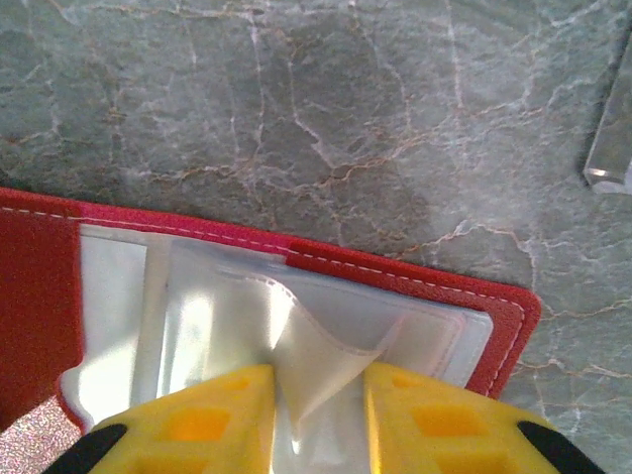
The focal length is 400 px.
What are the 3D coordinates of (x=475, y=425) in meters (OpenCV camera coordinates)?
(0.027, 0.032, 0.067)

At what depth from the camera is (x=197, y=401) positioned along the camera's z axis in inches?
2.85

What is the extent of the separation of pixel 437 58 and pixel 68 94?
0.072 meters

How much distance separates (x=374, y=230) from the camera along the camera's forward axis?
3.36 inches

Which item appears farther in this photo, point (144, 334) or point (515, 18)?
point (144, 334)

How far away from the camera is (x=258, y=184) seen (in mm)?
83

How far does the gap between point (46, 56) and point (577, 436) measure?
0.502ft

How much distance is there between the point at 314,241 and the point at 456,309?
36 millimetres

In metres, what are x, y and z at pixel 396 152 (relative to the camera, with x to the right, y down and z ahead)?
(0.016, -0.017, 0.079)

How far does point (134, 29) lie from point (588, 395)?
13.3cm

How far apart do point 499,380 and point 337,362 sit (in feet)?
0.137

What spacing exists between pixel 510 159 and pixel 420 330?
42mm

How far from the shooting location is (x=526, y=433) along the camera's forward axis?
2.40 inches

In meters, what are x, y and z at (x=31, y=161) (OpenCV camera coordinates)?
(-0.060, -0.016, 0.082)

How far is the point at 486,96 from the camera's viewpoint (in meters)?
0.075

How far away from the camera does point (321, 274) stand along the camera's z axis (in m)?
0.087

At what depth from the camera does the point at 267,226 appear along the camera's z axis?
8.6 centimetres

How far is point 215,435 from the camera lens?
73mm

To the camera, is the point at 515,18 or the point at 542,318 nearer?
the point at 515,18

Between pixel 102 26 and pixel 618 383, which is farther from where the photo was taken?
pixel 618 383

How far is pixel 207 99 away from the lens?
7.7cm
